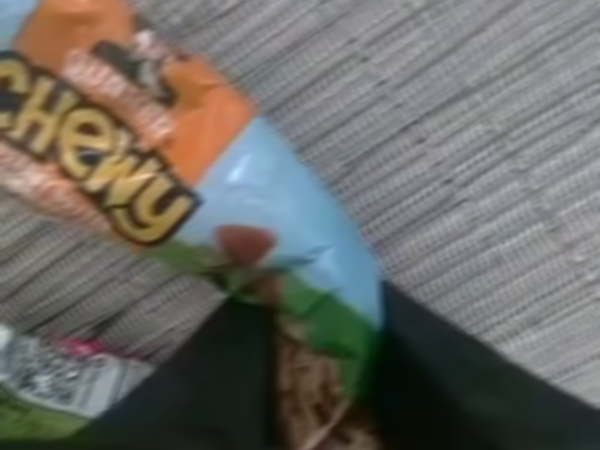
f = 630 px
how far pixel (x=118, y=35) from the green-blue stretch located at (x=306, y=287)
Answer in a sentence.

The distance from pixel (x=118, y=35) to the green-blue stretch located at (x=306, y=287) is 39 millimeters.

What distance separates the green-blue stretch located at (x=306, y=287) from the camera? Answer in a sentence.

The depth of the green-blue stretch located at (x=306, y=287) is 80 millimeters.

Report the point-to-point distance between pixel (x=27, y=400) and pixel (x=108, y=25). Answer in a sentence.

The straight-line distance between pixel (x=27, y=400) and pixel (x=108, y=25) is 55 millimeters.

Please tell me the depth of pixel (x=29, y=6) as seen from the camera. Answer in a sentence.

The range from the camera to pixel (x=29, y=6) is 69 millimeters.

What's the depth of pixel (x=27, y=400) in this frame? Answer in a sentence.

The image puts pixel (x=27, y=400) at a depth of 88 millimeters.

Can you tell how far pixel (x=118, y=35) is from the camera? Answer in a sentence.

The distance from the camera to pixel (x=118, y=35) comes out to 72 millimeters.

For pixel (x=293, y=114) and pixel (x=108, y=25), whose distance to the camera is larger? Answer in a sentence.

Between pixel (x=293, y=114) and pixel (x=108, y=25), the object deeper in the scene is pixel (x=293, y=114).

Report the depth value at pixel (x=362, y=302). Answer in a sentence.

From the viewpoint of this photo, pixel (x=362, y=302) is 82 millimeters away.

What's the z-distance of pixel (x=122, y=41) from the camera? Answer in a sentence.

In this image, the depth of pixel (x=122, y=41) is roughly 72 millimeters.

